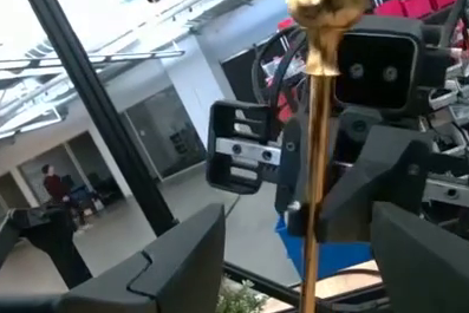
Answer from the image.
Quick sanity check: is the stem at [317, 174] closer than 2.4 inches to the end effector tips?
Yes
